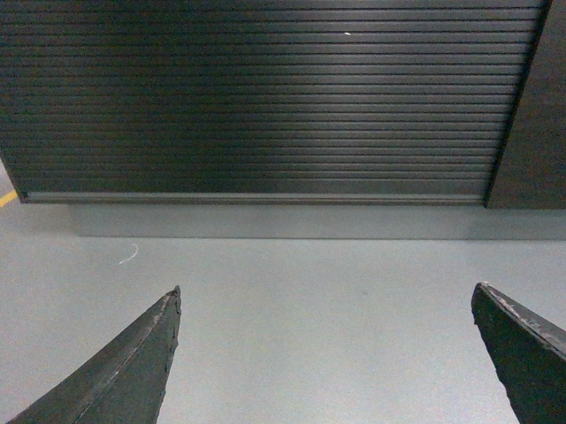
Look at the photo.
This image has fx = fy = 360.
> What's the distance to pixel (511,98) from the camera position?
87.7 cm
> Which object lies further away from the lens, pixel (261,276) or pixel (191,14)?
Pixel (261,276)
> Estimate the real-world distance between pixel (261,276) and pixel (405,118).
55.4 cm
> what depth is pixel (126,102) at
87.3 cm
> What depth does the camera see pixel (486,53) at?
81.9 cm
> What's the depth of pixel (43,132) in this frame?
91.7 cm
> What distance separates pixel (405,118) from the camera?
89.9 cm
